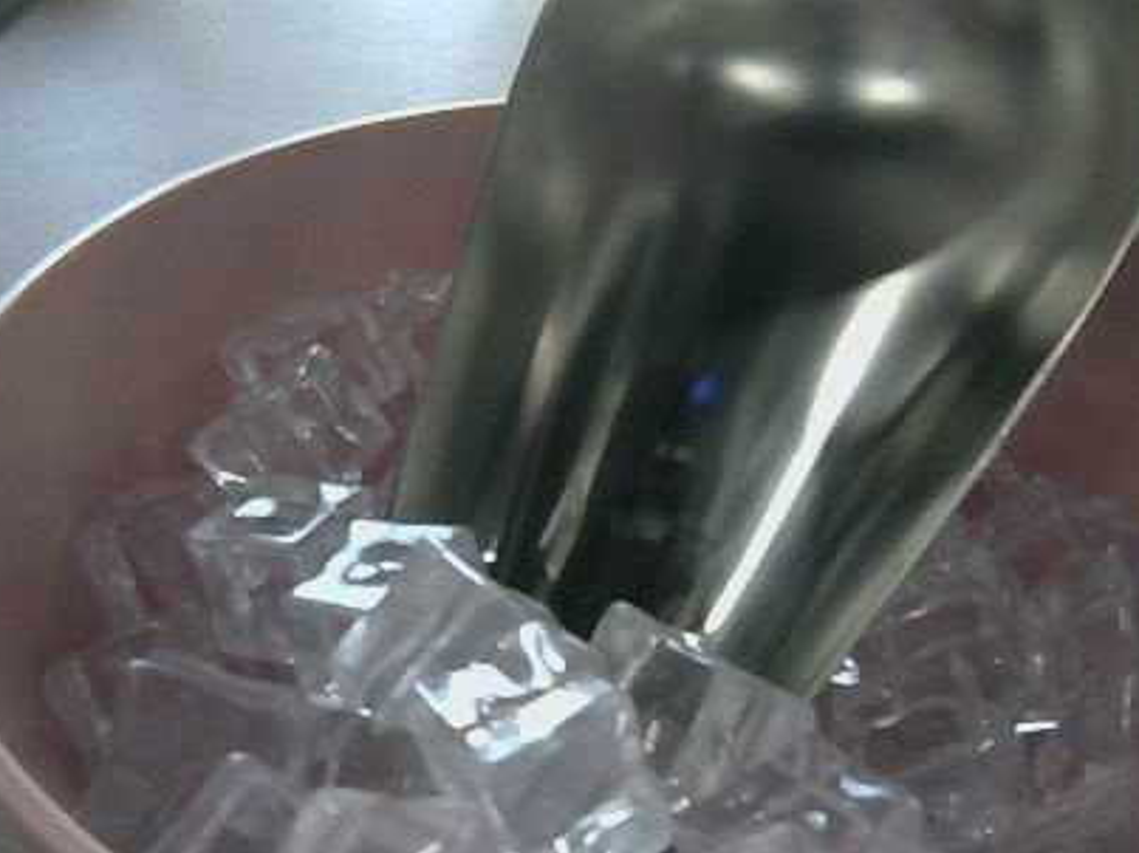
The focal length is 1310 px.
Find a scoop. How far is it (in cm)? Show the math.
Pixel: (823, 168)
Opposite edges: (524, 56), (1036, 383)
Size in pixels = sqrt((1036 - 524)**2 + (383 - 56)**2) = 608 px
Actual size ~ 8.8 cm
Distance from the camera = focal length * actual size / size in pixels = 1310 * 8.8 / 608 = 19.0 cm
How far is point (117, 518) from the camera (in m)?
0.207
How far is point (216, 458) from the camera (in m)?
0.218
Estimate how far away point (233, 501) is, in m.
0.214
